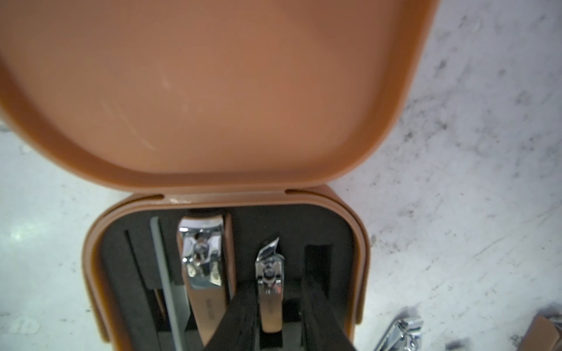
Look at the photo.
What's the distance from my viewpoint to the large clipper at (207, 273)? Give it in m. Round it. Number only.
0.07
What's the z-distance of point (445, 271) from the camera? Give it in m. Round it. Number only.
0.11
Depth reading at the grey file at (164, 267)? Give it in m. Round it. Number only.
0.08
Any idea how far point (445, 271) is from the large clipper at (207, 273)? Give it in m. Round it. Number only.
0.13
How far do you reckon the grey file at (164, 267) is from point (87, 305)? Give it in m. Round it. Number only.
0.06
Depth of the small clipper at (269, 288) from the viewer? Give it in m. Round it. Number only.
0.08
